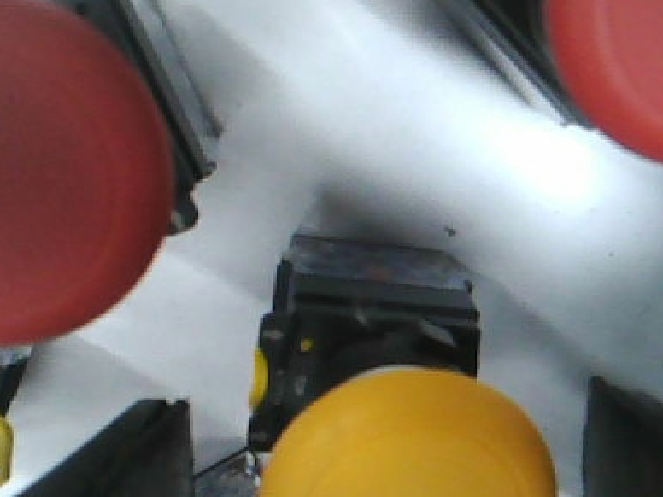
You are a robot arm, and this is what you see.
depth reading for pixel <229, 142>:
16.7cm
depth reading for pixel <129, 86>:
9.0cm
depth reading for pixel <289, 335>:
13.7cm
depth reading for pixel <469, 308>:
14.2cm
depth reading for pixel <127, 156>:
9.0cm
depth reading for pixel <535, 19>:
11.4cm
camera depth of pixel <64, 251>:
9.2cm
